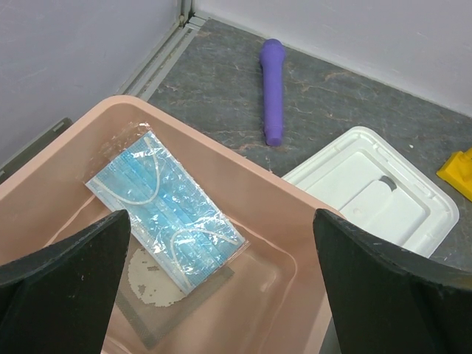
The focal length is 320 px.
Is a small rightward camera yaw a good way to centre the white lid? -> Yes.
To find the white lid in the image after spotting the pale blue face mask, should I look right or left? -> Right.
